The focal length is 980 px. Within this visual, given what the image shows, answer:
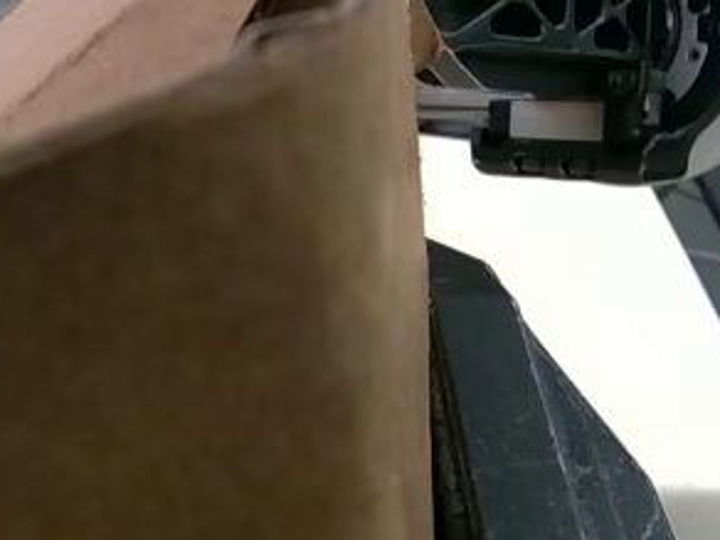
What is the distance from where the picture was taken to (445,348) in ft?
0.24

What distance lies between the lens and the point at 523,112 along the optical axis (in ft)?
0.60

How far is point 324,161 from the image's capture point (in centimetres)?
6.1

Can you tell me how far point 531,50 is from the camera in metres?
0.18

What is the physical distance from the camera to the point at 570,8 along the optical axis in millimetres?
176

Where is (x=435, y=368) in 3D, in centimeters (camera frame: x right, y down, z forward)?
(0.5, 0.7, 7.2)

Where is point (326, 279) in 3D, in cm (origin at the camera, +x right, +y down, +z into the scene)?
(-0.2, 0.1, 6.1)

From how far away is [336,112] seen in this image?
62 millimetres

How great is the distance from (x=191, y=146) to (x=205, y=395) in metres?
0.01

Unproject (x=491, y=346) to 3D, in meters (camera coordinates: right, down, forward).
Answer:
(0.010, 0.006, 0.075)

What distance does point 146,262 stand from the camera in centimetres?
5.6

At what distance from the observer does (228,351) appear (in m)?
0.06

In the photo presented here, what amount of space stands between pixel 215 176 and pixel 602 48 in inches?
5.44

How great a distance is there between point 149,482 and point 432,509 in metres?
0.02

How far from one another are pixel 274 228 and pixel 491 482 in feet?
0.07

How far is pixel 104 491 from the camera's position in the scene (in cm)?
5.6

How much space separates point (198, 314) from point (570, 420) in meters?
0.03
